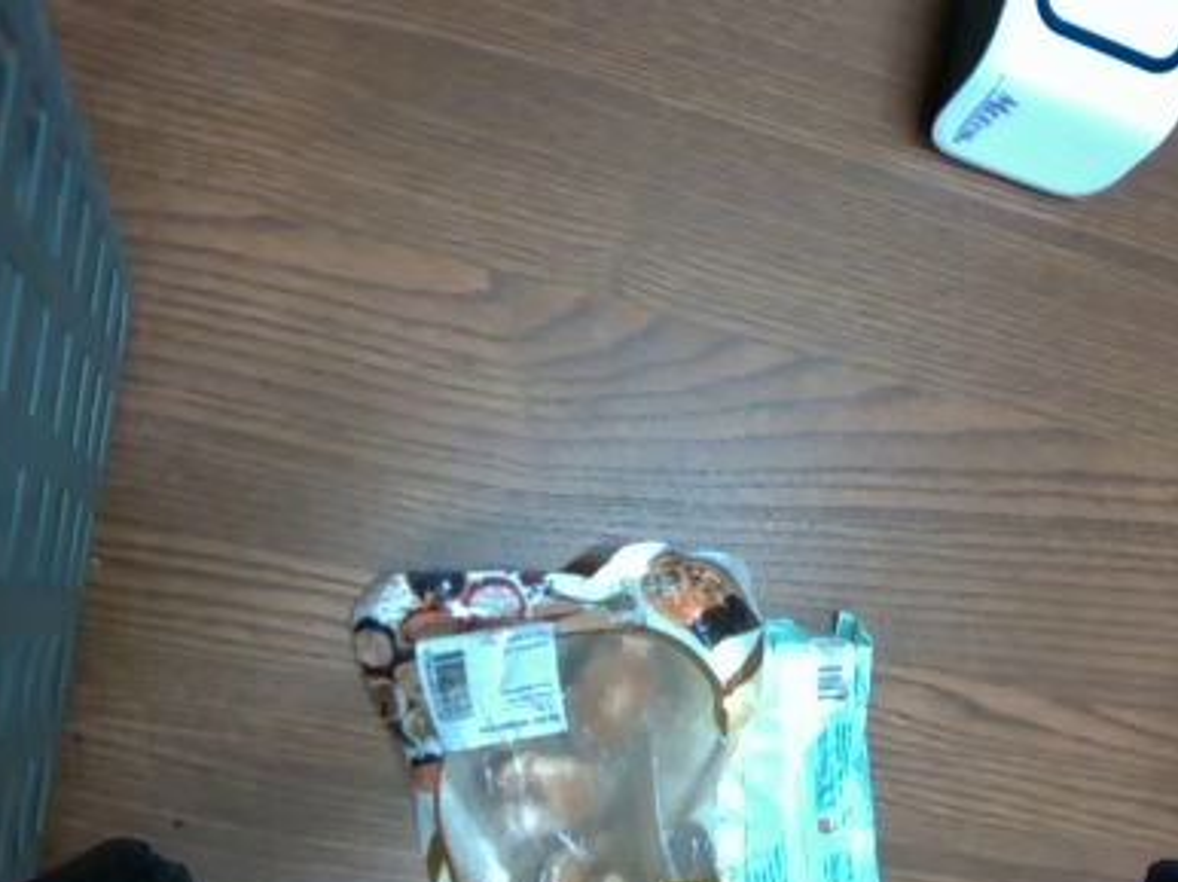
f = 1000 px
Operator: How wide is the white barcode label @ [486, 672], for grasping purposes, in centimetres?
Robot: roughly 4.7 cm
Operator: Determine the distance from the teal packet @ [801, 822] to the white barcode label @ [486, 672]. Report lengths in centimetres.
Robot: roughly 13.2 cm
